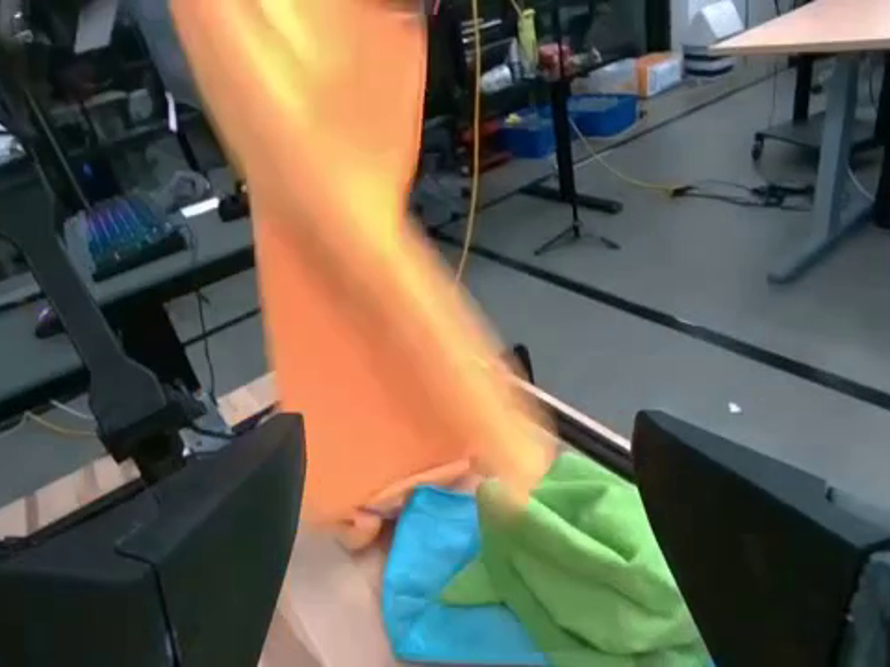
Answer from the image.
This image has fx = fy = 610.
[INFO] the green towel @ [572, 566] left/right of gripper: right
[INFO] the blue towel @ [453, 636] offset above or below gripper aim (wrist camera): down: 33.4 cm
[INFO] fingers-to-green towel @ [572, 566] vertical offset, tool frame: down: 25.5 cm
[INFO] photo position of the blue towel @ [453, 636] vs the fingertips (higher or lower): lower
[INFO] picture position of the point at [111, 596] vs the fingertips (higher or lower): lower
